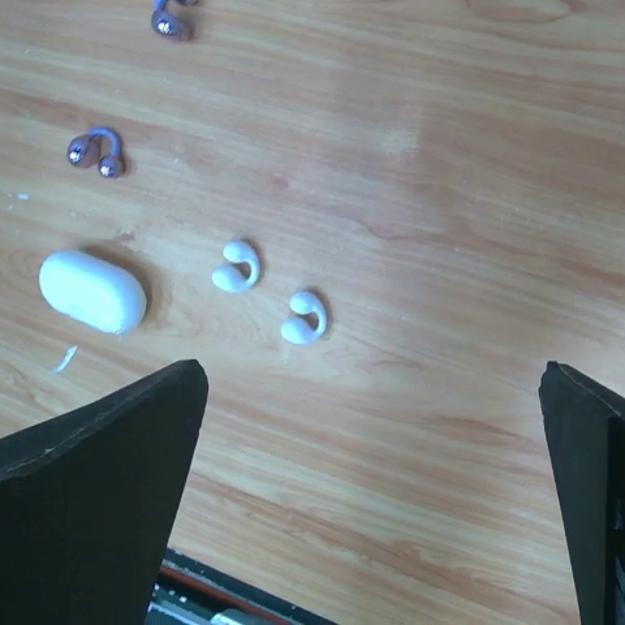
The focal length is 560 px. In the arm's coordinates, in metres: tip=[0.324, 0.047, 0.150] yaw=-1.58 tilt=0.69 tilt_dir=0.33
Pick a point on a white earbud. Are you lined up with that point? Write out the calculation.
White earbud: pixel (229, 280)
Going straight down, the gripper lands at: (451, 285)
Gap right in the picture ≈ -0.118 m
Gap up in the picture ≈ -0.001 m
Picture right, in the arm's axes = (cos(yaw), sin(yaw)) = (cos(-1.58), sin(-1.58)) = (-0.009, -1.000)
Picture up, in the arm's axes = (-sin(yaw), cos(yaw)) = (1.000, -0.009)
Move = gap right · picture right + gap up · picture up = -0.118 · (-0.009, -1.000) + (-0.001) · (1.000, -0.009) = (0.000, 0.118) m
Goal = tip + move = (0.324, 0.047) + (0.000, 0.118) = (0.324, 0.165) m
Distance to move = √(0.000² + 0.118²) = 0.118 m
Lined up (within 0.02 m)? 0.118 ≥ 0.02, so no
